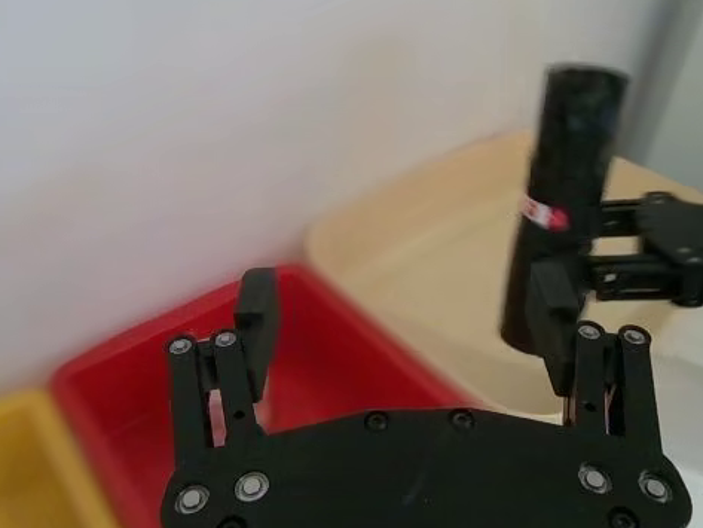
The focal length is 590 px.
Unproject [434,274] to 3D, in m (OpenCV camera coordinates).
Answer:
(0.084, 0.010, 0.583)

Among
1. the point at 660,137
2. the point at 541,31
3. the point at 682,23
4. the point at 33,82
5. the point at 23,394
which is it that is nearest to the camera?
the point at 33,82

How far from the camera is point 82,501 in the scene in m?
0.30

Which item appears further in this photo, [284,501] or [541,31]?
[541,31]

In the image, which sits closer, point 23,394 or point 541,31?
point 23,394

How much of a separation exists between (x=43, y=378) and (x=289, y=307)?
17.2 cm

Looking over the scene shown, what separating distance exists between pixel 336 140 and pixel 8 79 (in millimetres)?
238

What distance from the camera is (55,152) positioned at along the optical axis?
0.996 feet

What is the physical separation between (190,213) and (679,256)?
0.29 metres

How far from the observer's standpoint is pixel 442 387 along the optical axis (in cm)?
36.6

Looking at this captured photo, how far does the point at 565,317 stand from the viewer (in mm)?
157

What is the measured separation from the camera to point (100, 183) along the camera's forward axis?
331 mm

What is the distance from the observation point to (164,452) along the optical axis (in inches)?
15.67

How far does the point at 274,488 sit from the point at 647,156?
98.5 centimetres

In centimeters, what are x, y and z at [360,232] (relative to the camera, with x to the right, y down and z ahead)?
(0.9, -2.9, 53.6)

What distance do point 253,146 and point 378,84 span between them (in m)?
0.12

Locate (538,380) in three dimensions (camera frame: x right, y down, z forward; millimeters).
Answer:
(158, 98, 490)

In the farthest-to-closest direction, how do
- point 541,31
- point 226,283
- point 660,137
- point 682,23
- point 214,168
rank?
point 660,137, point 682,23, point 541,31, point 226,283, point 214,168

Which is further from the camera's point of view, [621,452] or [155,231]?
[155,231]

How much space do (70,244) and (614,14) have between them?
2.182 feet

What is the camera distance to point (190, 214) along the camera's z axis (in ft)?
1.29

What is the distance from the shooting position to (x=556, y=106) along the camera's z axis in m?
0.29

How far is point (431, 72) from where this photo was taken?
499 mm
